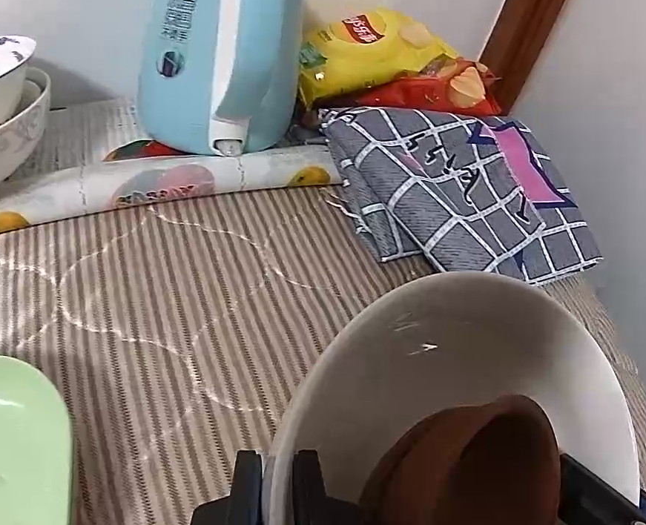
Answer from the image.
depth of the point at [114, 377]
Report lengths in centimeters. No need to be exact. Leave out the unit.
24

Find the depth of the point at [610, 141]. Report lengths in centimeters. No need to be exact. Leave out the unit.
51

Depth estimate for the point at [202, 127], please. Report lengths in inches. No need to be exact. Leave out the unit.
14

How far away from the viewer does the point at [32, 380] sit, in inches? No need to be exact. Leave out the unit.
7

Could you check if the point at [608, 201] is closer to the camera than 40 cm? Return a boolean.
False

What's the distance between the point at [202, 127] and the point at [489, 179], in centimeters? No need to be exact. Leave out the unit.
27

